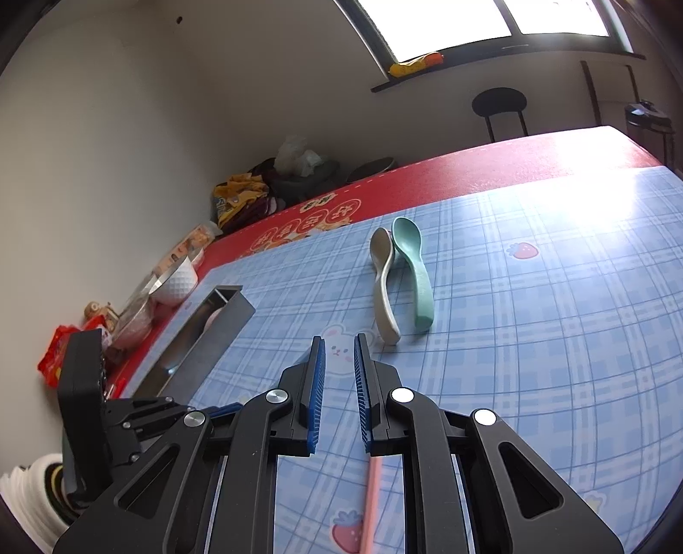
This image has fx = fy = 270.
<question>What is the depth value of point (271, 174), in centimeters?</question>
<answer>~113.4 centimeters</answer>
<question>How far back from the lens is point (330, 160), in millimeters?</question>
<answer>~1188 millimeters</answer>
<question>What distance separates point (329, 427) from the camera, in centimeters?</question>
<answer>~16.8 centimeters</answer>
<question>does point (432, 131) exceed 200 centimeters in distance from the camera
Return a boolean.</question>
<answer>false</answer>
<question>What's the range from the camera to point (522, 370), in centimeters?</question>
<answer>~12.9 centimeters</answer>
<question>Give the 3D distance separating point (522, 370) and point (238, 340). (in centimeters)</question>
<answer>~30.8 centimeters</answer>
